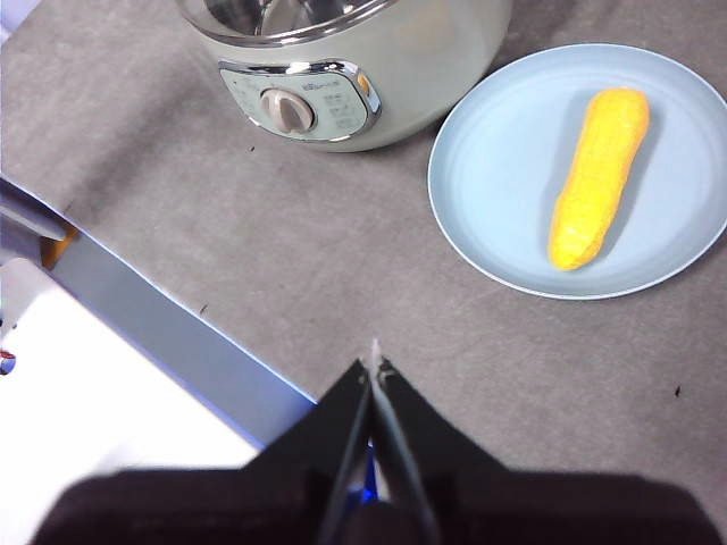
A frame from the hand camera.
distance from the blue plate at [503, 150] to the corn at [617, 114] is roughly 0.083 metres
Seen from the camera, of the blue plate and the corn the further one is the blue plate.
A ruler laid along the corn would read about 0.128 metres.
From the viewpoint of this photo, the lid is 0.414 metres away.
